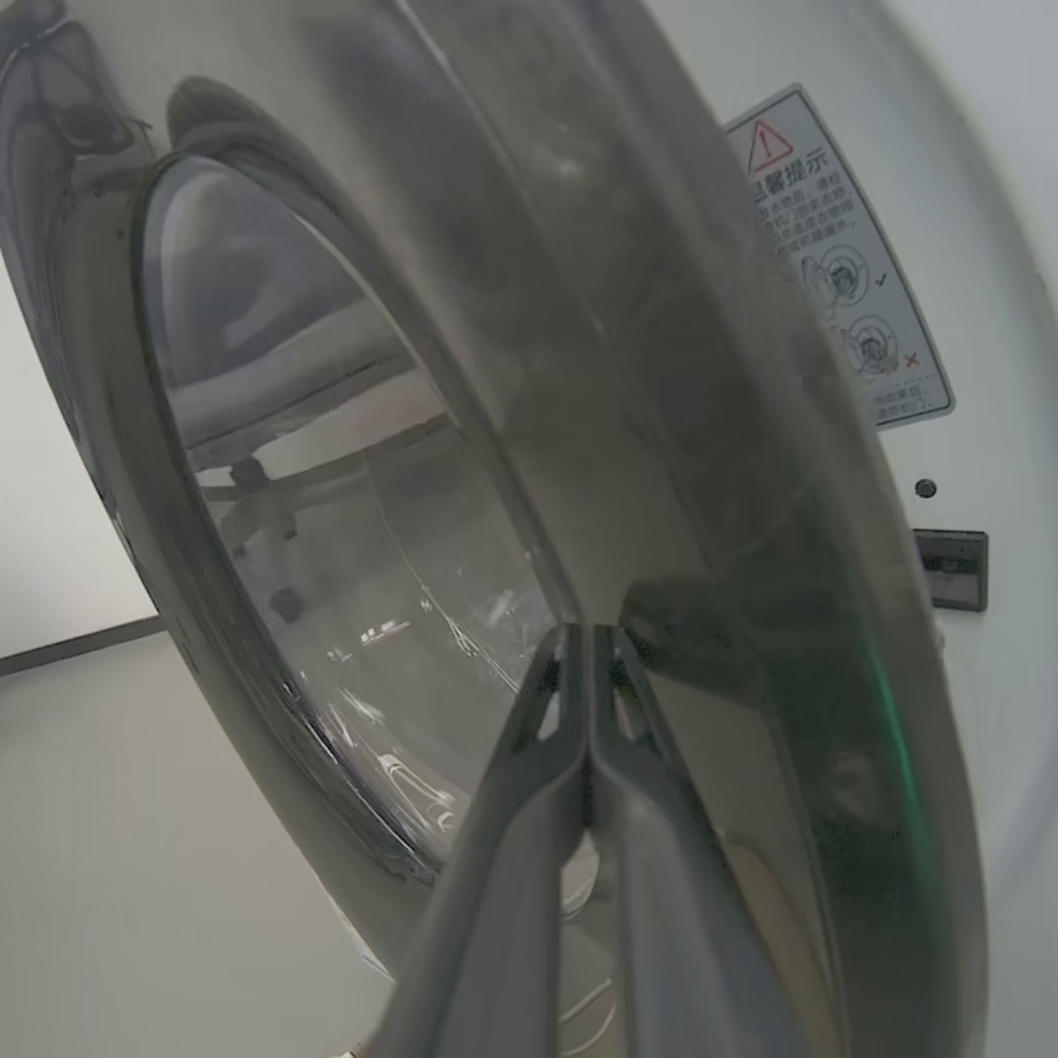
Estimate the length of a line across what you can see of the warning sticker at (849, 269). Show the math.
Real span ~ 8.4 cm
Edges: (760, 105), (930, 418)
Span in the image = sqrt((930 - 760)**2 + (418 - 105)**2) = 356 px
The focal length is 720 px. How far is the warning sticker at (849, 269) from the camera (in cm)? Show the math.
Distance from the camera = focal length * real span / span in the image = 720 * 8.4 / 356 = 17.0 cm
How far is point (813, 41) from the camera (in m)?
0.150
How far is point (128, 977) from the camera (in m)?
0.751
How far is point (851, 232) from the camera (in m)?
0.165
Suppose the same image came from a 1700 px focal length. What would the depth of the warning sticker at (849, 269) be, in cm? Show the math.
Distance from the camera = focal length * real span / span in the image = 1700 * 8.4 / 356 = 40.1 cm
